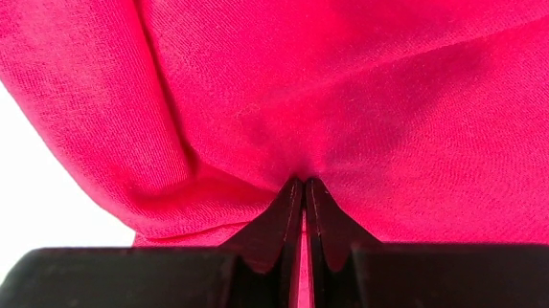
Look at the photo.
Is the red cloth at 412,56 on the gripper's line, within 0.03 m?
no
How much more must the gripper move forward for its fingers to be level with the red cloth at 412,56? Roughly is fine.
0.01 m
